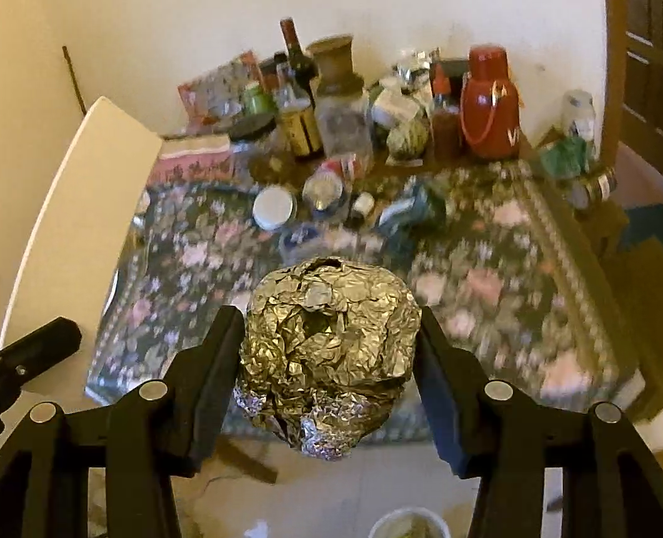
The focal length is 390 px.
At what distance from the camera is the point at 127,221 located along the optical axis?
18.2cm

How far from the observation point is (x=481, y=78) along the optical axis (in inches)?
20.69

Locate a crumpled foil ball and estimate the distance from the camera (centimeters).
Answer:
(328, 345), 9.9 centimeters

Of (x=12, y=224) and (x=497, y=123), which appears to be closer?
(x=497, y=123)

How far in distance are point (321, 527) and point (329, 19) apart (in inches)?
51.53

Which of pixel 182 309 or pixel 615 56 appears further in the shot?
pixel 615 56

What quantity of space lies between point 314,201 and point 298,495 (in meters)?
0.86

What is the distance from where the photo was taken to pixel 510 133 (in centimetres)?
56.1

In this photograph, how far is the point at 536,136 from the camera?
2.976 feet

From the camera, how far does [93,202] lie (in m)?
0.17

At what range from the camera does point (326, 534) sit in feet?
2.88

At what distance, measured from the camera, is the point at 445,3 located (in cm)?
69.6

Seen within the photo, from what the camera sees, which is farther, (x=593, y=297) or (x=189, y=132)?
(x=189, y=132)

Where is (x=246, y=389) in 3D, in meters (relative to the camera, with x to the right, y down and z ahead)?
(-0.024, 0.035, 0.105)

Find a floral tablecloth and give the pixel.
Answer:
(488,283)

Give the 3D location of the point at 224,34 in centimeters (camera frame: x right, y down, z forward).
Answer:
(-26.8, -58.0, 80.6)

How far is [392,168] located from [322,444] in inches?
25.07

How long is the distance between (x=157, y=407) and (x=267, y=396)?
0.04 m

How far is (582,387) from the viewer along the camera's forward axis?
0.33 m
